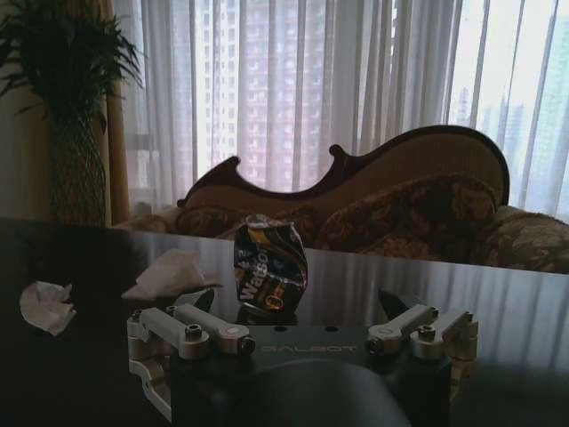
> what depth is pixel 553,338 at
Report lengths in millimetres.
340 millimetres.
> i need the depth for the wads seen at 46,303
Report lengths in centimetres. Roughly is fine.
35 centimetres.
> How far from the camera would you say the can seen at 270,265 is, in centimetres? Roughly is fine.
36 centimetres.
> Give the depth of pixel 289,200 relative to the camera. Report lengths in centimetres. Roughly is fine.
179 centimetres.
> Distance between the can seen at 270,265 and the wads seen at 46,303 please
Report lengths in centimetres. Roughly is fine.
23 centimetres.
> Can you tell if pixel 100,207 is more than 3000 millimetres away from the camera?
No.
